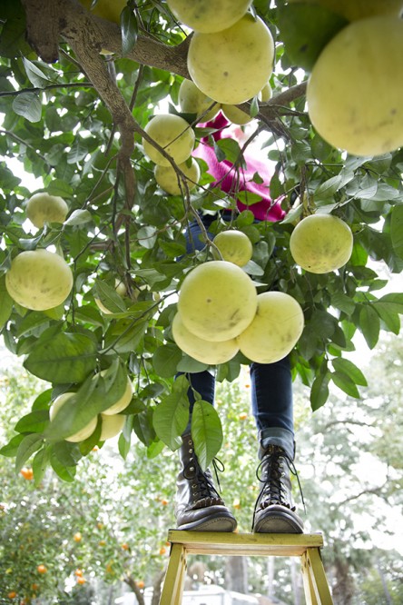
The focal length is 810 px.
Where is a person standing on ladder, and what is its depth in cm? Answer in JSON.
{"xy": [262, 390], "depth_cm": 232.2}
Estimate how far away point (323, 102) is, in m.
1.230
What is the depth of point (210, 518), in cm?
202.4
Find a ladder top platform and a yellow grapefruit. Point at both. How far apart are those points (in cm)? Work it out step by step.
Ladder top platform: at (246, 542), depth ~ 200.6 cm
Yellow grapefruit: at (232, 61), depth ~ 143.7 cm
Difference across the image ~ 102.9 cm
Depth difference = 200.6 - 143.7 = 56.9 cm
Straight-line distance = sqrt(difference across the image**2 + depth difference**2) = sqrt(102.9**2 + 56.9**2) = 117.6 cm
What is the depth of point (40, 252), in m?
1.742
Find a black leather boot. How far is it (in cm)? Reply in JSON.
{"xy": [199, 496], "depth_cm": 213.8}
